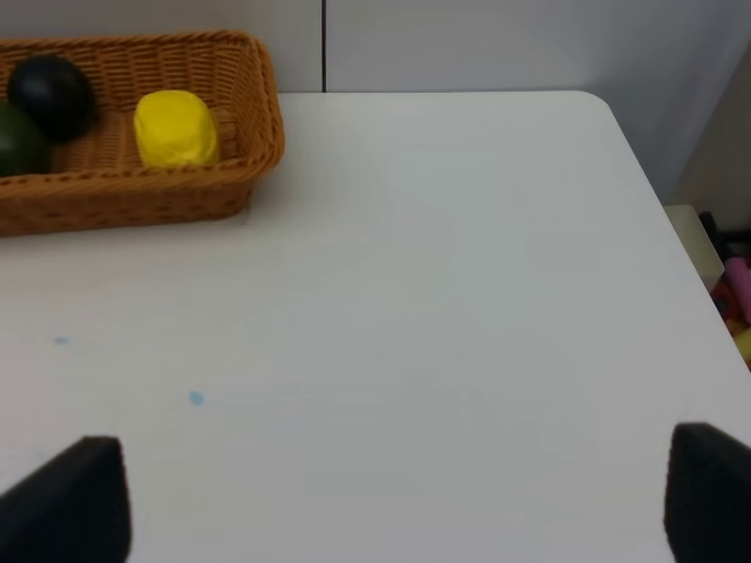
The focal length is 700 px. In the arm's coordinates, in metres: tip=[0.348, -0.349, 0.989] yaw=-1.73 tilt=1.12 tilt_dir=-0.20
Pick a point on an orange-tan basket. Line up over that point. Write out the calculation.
Orange-tan basket: pixel (142, 194)
Spot straight below the gripper: below the picture
Gap right in the picture ≈ -0.148 m
Gap up in the picture ≈ 0.322 m
Picture right, in the arm's axes = (cos(yaw), sin(yaw)) = (cos(-1.73), sin(-1.73)) = (-0.159, -0.987)
Picture up, in the arm's axes = (-sin(yaw), cos(yaw)) = (0.987, -0.159)
Move = gap right * picture right + gap up * picture up = -0.148 * (-0.159, -0.987) + 0.322 * (0.987, -0.159) = (0.341, 0.095) m
Goal = tip + move = (0.348, -0.349) + (0.341, 0.095) = (0.689, -0.254) m
Length of the move = sqrt(0.341^2 + 0.095^2) = 0.354 m
Already lined up (within 0.02 m)? 0.354 >= 0.02, so no
